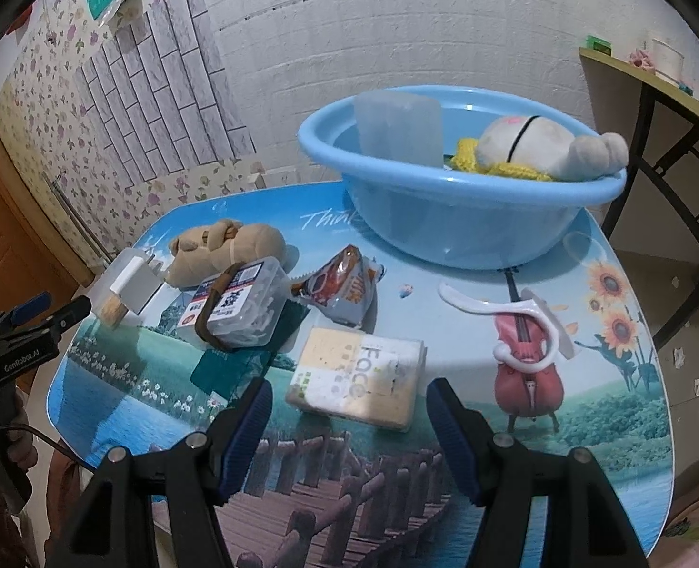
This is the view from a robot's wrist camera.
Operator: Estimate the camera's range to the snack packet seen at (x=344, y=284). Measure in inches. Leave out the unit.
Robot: 6.8
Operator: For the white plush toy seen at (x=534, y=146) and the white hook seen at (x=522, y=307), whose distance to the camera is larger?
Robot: white hook
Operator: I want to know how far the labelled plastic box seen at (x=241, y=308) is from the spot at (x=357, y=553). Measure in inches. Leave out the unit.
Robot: 5.5
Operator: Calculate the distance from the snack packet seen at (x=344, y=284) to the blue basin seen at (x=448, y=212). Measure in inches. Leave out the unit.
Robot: 2.9
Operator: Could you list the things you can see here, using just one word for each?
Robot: Table, basin, toys, packet, boxes, hook, gripper, wall, stand
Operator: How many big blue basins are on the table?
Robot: Just one
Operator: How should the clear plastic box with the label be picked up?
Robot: Grip it gently by its sides and keep it level so the lid stays shut and nothing spills.
